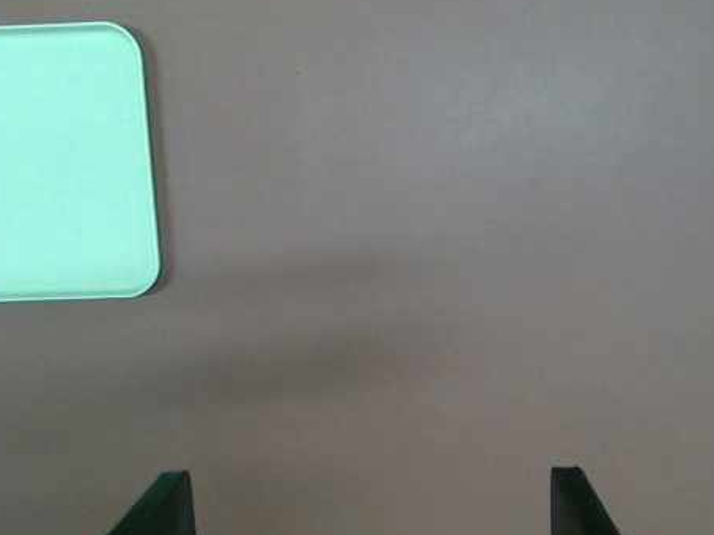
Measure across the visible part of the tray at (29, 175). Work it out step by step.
Actual span ≈ 26.8 cm
Edge pixels: (24, 26), (33, 299)
Span in pixels = √((33 - 24)² + (299 - 26)²) = 273 px
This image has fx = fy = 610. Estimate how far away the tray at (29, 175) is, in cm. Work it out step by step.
Depth = focal length · actual span / span in pixels = 610 · 26.8 / 273 = 59.9 cm
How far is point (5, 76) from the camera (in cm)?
58.5
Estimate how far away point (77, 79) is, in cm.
58.5
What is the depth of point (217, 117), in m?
0.590
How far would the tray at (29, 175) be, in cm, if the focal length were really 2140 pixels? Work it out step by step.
Depth = focal length · actual span / span in pixels = 2140 · 26.8 / 273 = 210.1 cm
